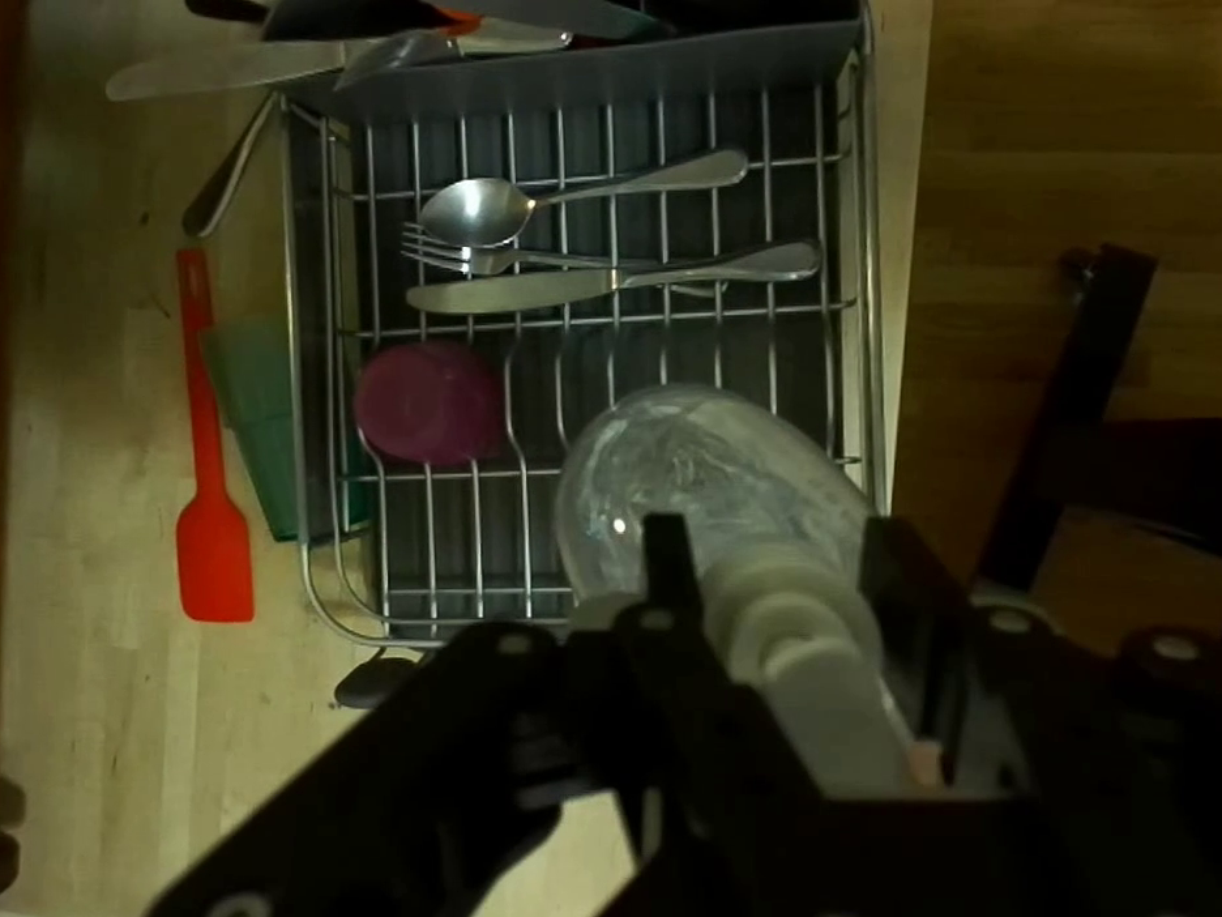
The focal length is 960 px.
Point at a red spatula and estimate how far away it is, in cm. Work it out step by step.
Pixel: (214, 550)
Edge pixels: (190, 249), (218, 622)
Span in pixels = √((218 - 190)² + (622 - 249)²) = 374 px
Actual span ≈ 26.0 cm
Depth = focal length × actual span / span in pixels = 960 × 26.0 / 374 = 66.7 cm
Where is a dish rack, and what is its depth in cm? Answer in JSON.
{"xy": [452, 563], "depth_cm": 59.9}
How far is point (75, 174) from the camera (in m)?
0.680
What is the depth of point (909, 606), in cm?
14.1
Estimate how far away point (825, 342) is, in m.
0.532
